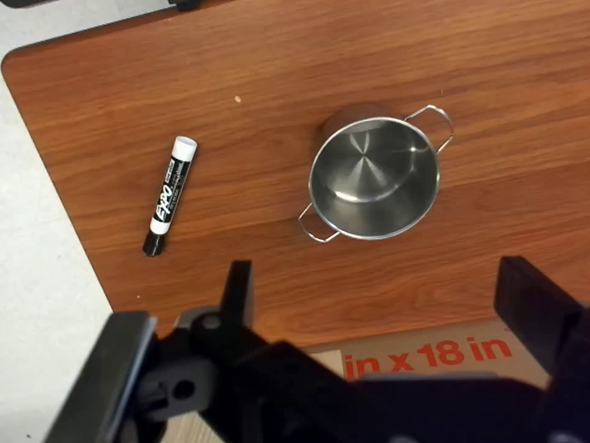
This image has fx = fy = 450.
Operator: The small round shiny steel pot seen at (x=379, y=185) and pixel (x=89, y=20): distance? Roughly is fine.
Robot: 95 cm
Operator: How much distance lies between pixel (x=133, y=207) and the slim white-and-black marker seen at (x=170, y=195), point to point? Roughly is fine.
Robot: 5 cm
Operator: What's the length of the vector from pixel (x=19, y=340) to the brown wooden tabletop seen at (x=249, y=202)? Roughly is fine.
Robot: 145 cm
